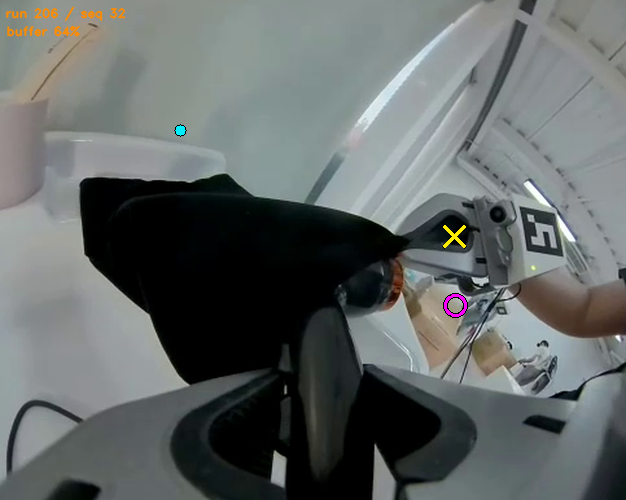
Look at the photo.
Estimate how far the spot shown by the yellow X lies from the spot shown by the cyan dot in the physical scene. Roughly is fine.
53 centimetres.
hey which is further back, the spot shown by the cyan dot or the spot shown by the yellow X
The spot shown by the cyan dot.
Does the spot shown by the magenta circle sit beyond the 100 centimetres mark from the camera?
Yep.
